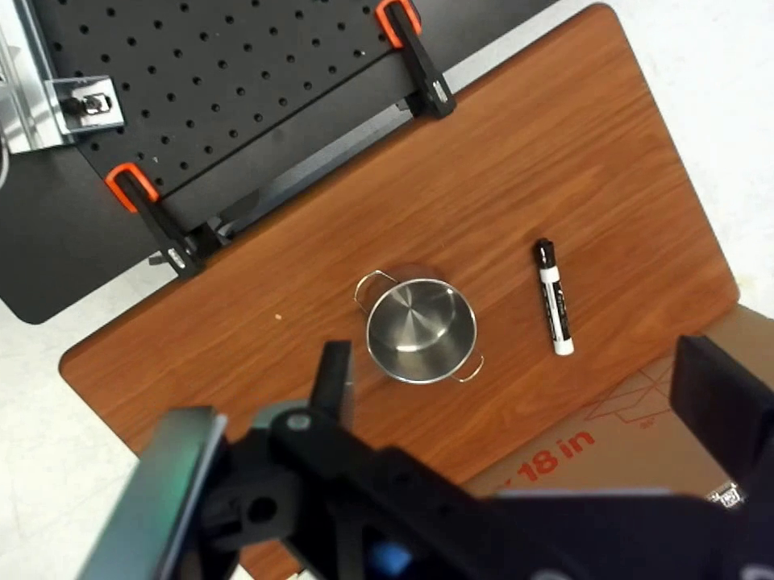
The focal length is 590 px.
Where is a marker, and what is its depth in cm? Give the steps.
Location: (555, 298)
Edges: (541, 238), (564, 355)
Size in pixels = √((564 - 541)² + (355 - 238)²) = 119 px
Physical size ≈ 12.4 cm
Depth = focal length · physical size / size in pixels = 590 · 12.4 / 119 = 61.5 cm
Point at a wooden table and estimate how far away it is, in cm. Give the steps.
Location: (463, 209)
Edges: (328, 179), (506, 454)
Size in pixels = √((506 - 328)² + (454 - 179)²) = 328 px
Physical size ≈ 33.8 cm
Depth = focal length · physical size / size in pixels = 590 · 33.8 / 328 = 60.8 cm
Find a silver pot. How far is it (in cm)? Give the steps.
Location: (421, 331)
Edges: (408, 278), (430, 382)
Size in pixels = √((430 - 408)² + (382 - 278)²) = 106 px
Physical size ≈ 10.0 cm
Depth = focal length · physical size / size in pixels = 590 · 10.0 / 106 = 55.7 cm
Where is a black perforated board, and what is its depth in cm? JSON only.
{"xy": [237, 73], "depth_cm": 50.6}
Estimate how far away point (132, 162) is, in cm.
51.2
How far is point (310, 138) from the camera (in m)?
0.54
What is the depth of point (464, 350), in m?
0.53
